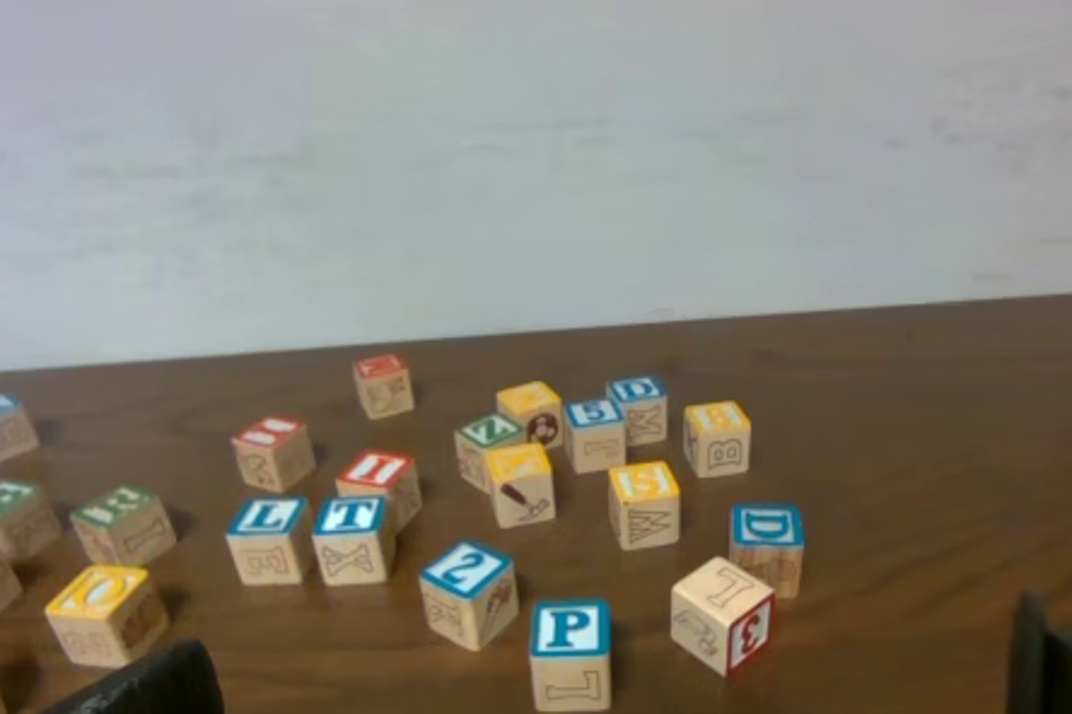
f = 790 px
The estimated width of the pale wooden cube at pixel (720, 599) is 4.2 centimeters.
